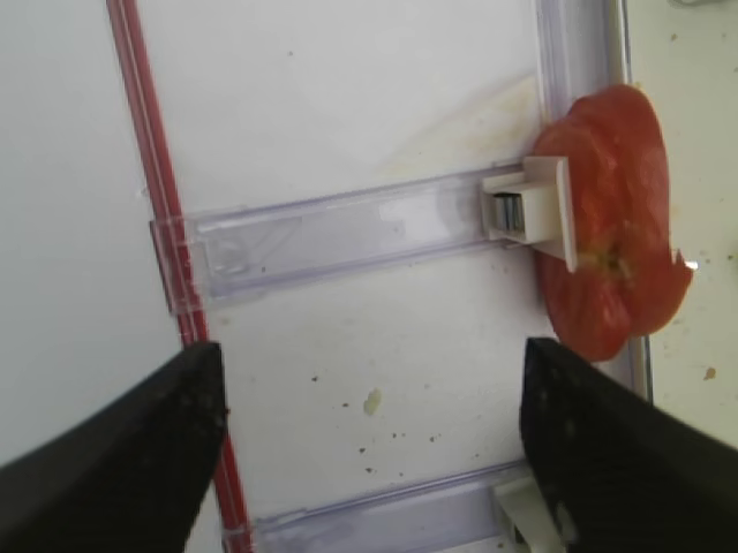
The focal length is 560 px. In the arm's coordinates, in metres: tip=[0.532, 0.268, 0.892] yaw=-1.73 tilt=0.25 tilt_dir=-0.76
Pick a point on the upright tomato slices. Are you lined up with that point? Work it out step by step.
Upright tomato slices: at (611, 225)
Going straight down, the gripper lands at: (329, 268)
Gap right in the image ≈ 0.092 m
Gap up in the image ≈ 0.023 m
Image right, in the arm's axes = (cos(yaw), sin(yaw)) = (cos(-1.73), sin(-1.73)) = (-0.159, -0.987)
Image up, in the arm's axes = (-sin(yaw), cos(yaw)) = (0.987, -0.159)
Move = gap right × image right + gap up × image up = 0.092 × (-0.159, -0.987) + 0.023 × (0.987, -0.159) = (0.008, -0.094) m
Goal = tip + move = (0.532, 0.268) + (0.008, -0.094) = (0.540, 0.174) m
Length of the move = √(0.008² + (-0.094)²) = 0.094 m
Lined up (within 0.02 m)? 0.094 ≥ 0.02, so no
